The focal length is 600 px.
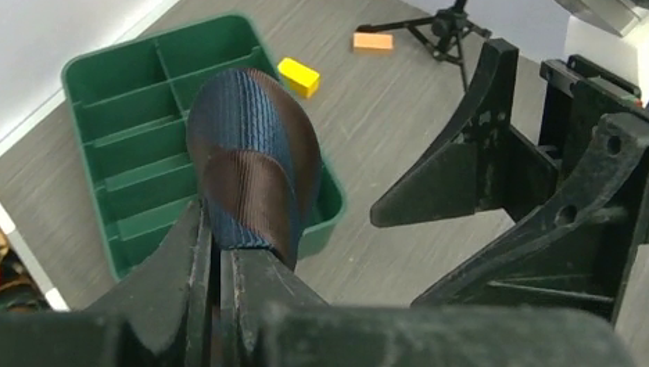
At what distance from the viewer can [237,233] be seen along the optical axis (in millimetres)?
113

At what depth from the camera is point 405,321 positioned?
1.40 inches

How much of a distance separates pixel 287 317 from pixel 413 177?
318mm

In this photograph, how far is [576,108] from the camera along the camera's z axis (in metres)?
0.30

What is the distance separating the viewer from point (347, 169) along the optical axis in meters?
0.71

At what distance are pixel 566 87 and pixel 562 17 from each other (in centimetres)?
54.6

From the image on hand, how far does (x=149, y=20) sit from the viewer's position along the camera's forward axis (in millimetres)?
812

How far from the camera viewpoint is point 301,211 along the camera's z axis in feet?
0.45

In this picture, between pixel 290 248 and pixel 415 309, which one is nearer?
pixel 415 309

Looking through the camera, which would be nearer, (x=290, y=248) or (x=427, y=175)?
(x=290, y=248)

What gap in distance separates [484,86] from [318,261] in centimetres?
36.0

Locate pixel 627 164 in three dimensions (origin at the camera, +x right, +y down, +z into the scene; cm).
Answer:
(11.2, -0.8, 24.6)

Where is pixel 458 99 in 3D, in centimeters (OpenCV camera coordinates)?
(16.4, -10.7, 77.9)

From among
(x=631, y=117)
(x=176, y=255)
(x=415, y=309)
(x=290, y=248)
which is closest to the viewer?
(x=415, y=309)

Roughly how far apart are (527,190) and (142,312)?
0.29 m

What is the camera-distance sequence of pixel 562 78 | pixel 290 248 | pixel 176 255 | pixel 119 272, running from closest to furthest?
pixel 176 255
pixel 290 248
pixel 562 78
pixel 119 272

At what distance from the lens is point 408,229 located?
683mm

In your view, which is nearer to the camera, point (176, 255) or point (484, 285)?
point (176, 255)

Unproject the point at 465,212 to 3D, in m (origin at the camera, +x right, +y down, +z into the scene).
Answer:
(0.079, 0.016, 0.367)

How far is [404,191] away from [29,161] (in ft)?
1.70

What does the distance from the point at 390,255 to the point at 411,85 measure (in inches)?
9.35

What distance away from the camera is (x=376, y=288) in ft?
2.12

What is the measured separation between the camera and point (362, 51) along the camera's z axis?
31.81 inches
